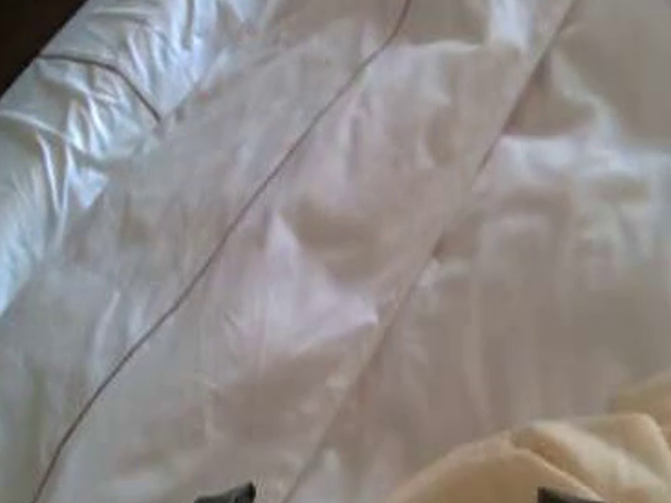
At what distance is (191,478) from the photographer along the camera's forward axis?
0.434 meters

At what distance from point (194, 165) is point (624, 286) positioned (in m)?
0.469

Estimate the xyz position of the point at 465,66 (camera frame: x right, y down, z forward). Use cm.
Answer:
(12.2, -12.8, 55.9)

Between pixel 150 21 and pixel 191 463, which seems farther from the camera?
pixel 150 21

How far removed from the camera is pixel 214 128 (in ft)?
2.370

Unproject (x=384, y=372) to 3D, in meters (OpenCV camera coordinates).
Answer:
(0.040, 0.072, 0.468)

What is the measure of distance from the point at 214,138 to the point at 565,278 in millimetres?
435

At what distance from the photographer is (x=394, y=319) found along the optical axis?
0.493 metres

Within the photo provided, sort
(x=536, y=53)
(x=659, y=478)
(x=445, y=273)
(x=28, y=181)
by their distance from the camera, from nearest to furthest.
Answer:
(x=659, y=478)
(x=445, y=273)
(x=536, y=53)
(x=28, y=181)

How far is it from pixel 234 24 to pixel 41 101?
0.337m

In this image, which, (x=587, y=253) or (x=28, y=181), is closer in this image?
(x=587, y=253)

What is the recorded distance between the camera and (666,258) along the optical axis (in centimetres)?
39.2

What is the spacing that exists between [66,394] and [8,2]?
89.9cm

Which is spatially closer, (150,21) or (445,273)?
(445,273)

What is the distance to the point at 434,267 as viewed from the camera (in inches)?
19.75

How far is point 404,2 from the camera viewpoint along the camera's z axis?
66.6 cm

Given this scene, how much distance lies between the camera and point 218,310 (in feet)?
1.647

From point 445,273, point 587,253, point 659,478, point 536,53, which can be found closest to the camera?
point 659,478

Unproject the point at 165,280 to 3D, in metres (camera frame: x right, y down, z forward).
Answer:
(-0.160, 0.021, 0.570)

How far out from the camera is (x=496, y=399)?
408mm

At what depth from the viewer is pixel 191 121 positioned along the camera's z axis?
2.527 feet

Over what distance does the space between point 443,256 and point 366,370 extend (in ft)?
0.320

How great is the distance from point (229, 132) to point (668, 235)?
47.1 cm
